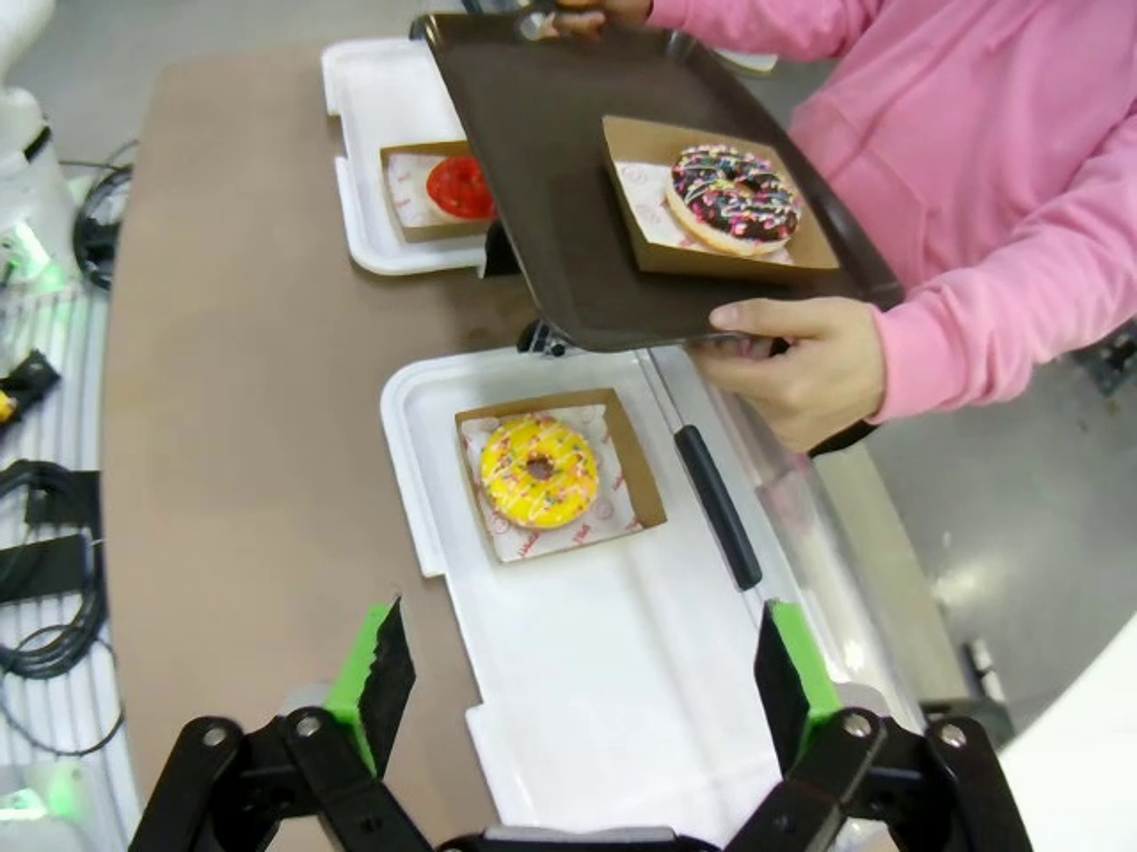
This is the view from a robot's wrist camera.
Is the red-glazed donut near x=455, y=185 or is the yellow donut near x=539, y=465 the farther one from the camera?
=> red-glazed donut
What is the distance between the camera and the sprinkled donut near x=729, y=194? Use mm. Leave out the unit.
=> 391
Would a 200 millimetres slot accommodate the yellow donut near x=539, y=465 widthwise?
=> yes
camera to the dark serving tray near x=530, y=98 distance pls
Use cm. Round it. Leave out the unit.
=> 47
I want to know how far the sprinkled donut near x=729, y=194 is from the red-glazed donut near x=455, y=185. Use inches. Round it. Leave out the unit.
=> 14
